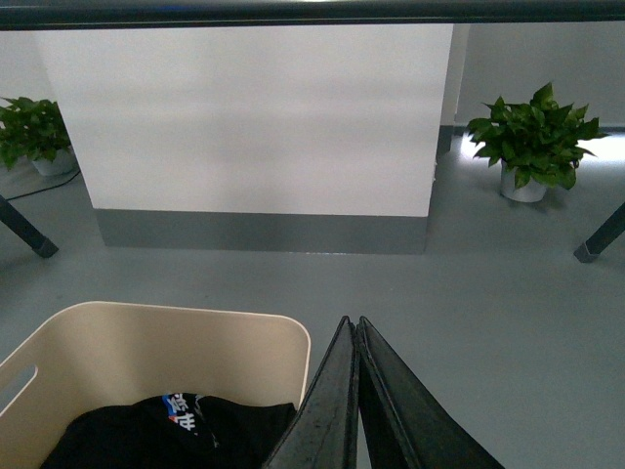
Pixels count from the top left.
Pixel column 409, row 66 is at a depth of 787 mm.
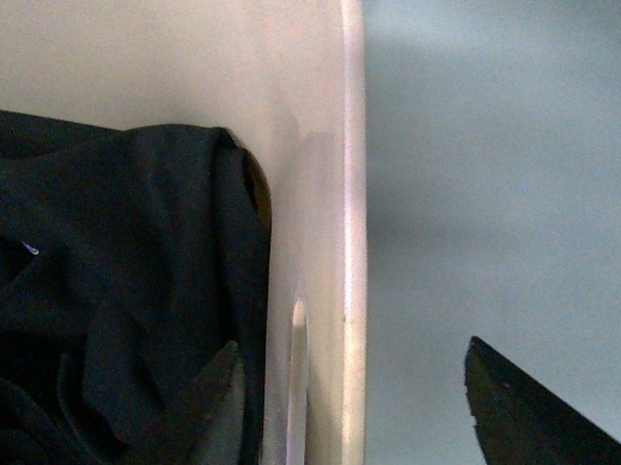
Pixel column 207, row 78 is at a depth of 182 mm.
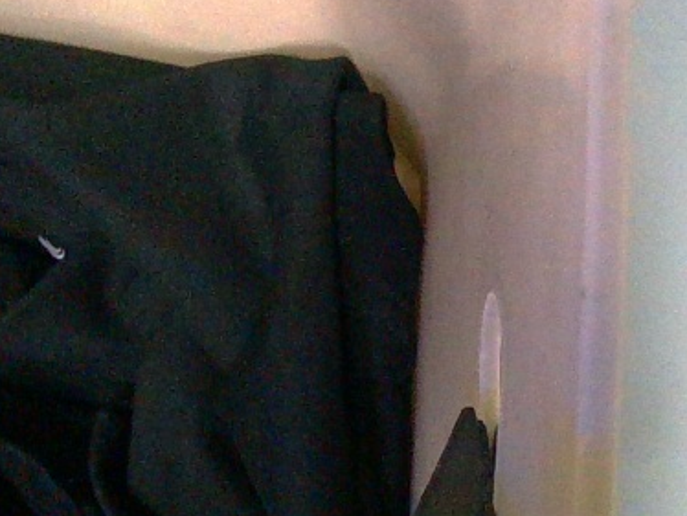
Pixel column 326, row 173 is at a depth of 193 mm.
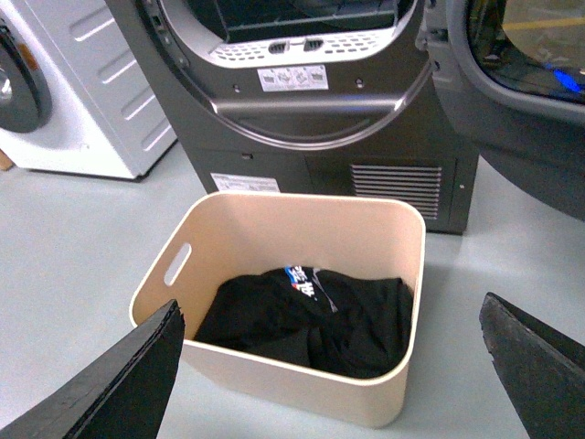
Pixel column 324, row 256 is at a depth of 631 mm.
